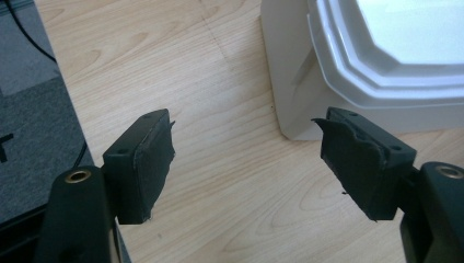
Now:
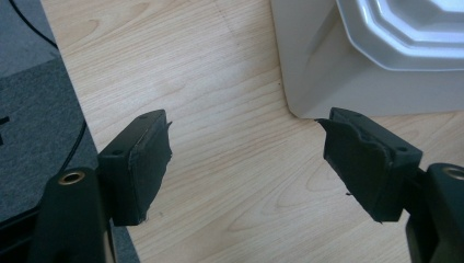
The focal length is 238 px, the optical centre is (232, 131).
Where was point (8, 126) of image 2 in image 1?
[12, 143]
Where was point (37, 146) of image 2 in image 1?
[40, 162]
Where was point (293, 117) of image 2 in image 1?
[285, 139]
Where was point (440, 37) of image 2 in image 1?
[404, 82]
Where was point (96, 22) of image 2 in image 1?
[98, 52]
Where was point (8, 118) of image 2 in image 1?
[12, 135]
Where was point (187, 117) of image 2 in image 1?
[184, 141]
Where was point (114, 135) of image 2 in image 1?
hidden
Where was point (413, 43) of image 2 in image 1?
[379, 87]
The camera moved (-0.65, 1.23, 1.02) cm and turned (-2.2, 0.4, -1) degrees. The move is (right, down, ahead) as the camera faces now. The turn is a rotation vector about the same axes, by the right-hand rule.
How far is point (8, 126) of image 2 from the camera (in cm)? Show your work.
In image 1: (12, 143)
Lens distortion: small
Corrected for the turn = (12, 143) rotated by (2.2, -0.4, 1) degrees = (9, 130)
Parallax in y = 130 - 126 = 4 px, too small to triangulate
Depth ≈ 81.5 cm
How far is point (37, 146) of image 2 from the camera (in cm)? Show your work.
In image 1: (40, 162)
Lens distortion: small
Corrected for the turn = (40, 162) rotated by (2.2, -0.4, 1) degrees = (38, 150)
Parallax in y = 150 - 146 = 4 px, too small to triangulate
Depth ≈ 80.8 cm
